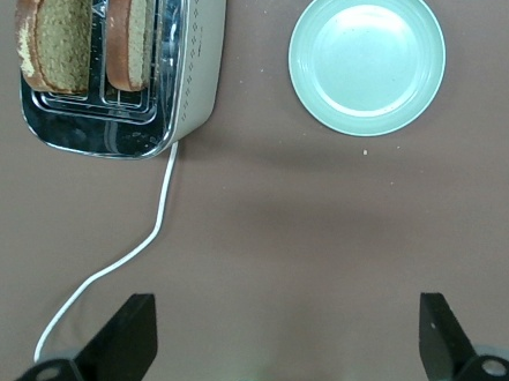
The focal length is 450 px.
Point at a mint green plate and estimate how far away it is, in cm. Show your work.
Pixel: (366, 52)
Edge pixels: (289, 57), (444, 57)
Size in pixels = 444 - 289 = 155 px
True size ≈ 19.8 cm
Depth = focal length * true size / size in pixels = 450 * 19.8 / 155 = 57.5 cm
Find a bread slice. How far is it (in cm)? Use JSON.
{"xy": [53, 6], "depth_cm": 38.4}
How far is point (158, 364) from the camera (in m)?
0.692
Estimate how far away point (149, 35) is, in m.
0.401
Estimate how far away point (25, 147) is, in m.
0.623
